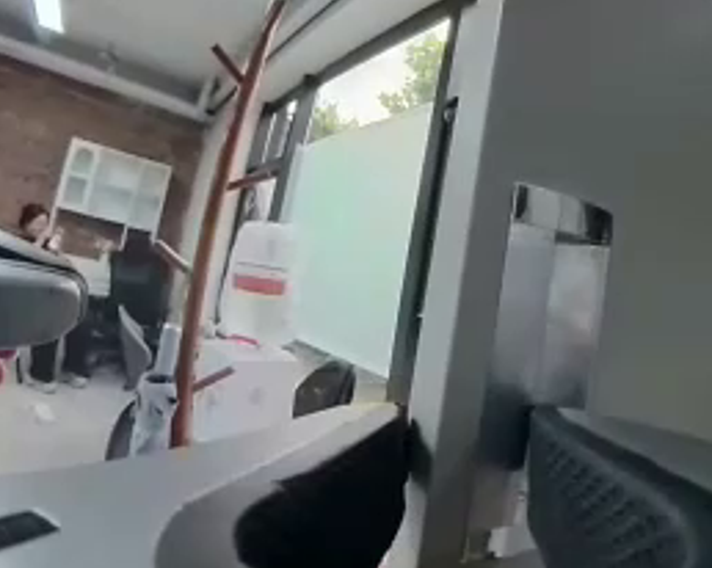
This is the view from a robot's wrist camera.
Operator: Which would the camera see as farther away: the point at column 343, row 246 or the point at column 211, row 28?
Robot: The point at column 211, row 28
Operator: Taking depth into account, what's the distance between the point at column 503, row 508 and the point at column 343, row 246?
Robot: 2.33 meters
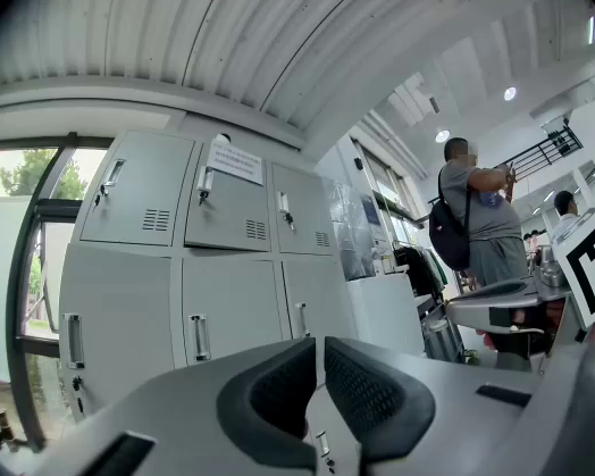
Operator: Which would the camera see as farther away: the point at column 427, row 180 or the point at column 333, row 168?
Robot: The point at column 427, row 180
Operator: Taking depth into account, what's the distance between the point at column 307, row 110 and the point at column 463, row 319?
Robot: 2.07 meters
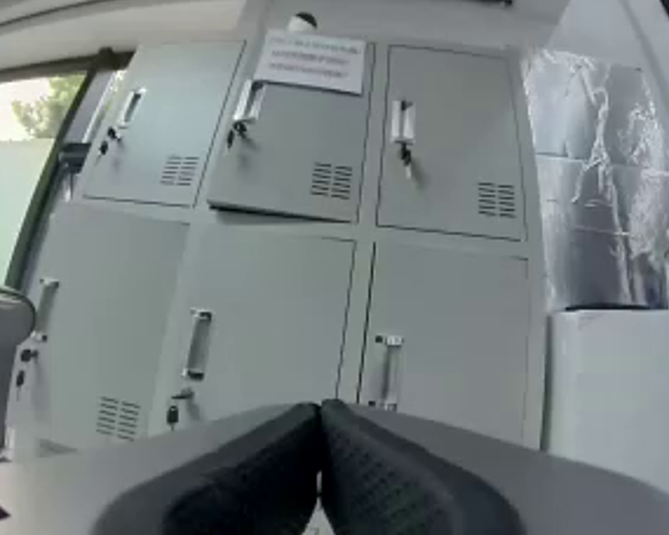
Operator: Which would the camera see as farther away: the point at column 552, row 59 or the point at column 26, row 320?
Robot: The point at column 552, row 59
Operator: Taking depth into account, what's the distance between the point at column 144, row 397 and the point at column 573, row 320?
Robot: 0.68 meters
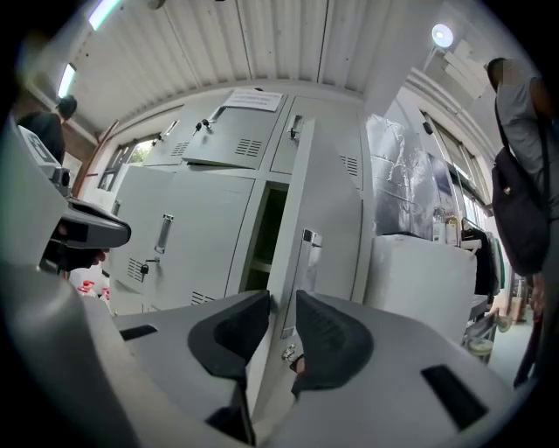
Operator: Which would the camera see as farther away: the point at column 275, row 210 or the point at column 213, row 206?
Robot: The point at column 275, row 210
Operator: Taking depth into account, what's the distance between the point at column 236, row 303 and the point at column 228, row 179?
Robot: 0.34 meters
